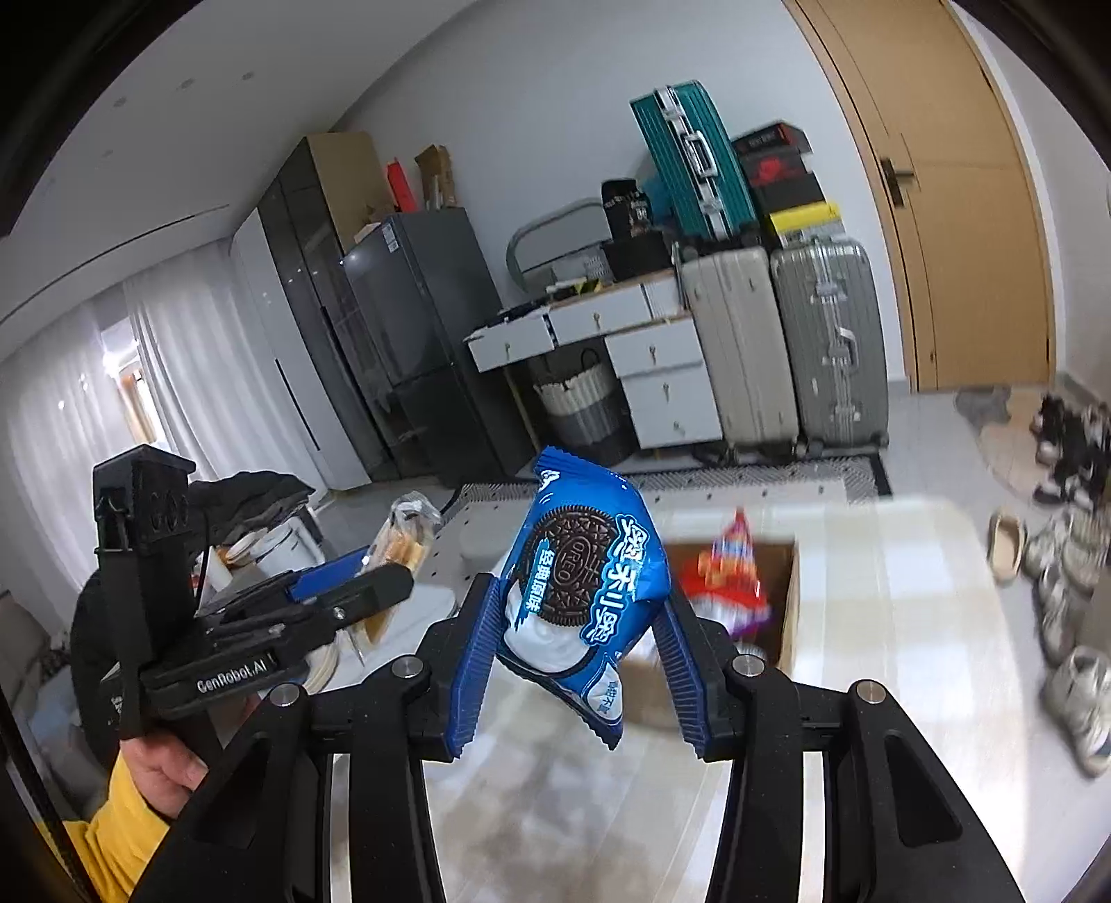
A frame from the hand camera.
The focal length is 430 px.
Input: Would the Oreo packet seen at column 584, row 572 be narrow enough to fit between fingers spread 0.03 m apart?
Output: No
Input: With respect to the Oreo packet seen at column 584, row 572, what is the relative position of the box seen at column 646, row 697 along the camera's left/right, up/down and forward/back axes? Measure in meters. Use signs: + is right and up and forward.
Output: (+0.057, -0.156, +0.212)
